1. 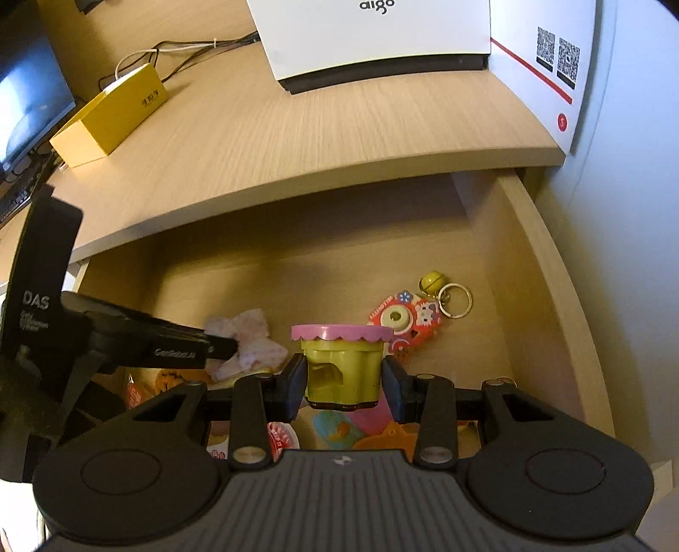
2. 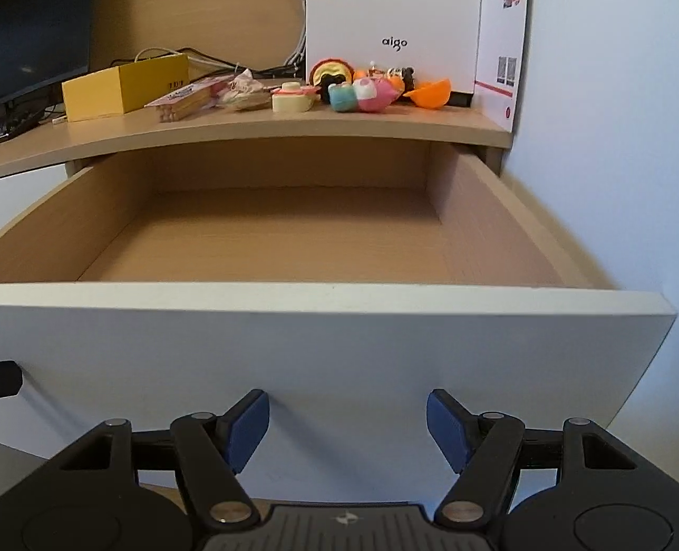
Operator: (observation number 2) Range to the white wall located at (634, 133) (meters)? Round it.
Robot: 0.16
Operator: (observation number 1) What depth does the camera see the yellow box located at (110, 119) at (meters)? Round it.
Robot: 0.32
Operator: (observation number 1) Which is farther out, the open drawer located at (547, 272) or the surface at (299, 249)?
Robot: surface at (299, 249)
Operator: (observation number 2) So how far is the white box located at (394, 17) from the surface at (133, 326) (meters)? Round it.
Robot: 0.45
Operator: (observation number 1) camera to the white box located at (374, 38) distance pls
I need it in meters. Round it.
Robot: 0.22
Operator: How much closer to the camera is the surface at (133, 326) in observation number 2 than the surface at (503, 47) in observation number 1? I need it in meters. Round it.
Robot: 0.08
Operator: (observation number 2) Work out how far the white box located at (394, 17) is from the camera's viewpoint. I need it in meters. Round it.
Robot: 0.39
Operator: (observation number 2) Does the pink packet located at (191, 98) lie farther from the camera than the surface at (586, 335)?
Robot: yes
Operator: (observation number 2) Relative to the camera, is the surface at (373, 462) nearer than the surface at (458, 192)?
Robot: yes
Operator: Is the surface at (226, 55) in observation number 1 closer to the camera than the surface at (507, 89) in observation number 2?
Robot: no
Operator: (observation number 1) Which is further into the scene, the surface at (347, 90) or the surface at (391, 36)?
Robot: surface at (347, 90)
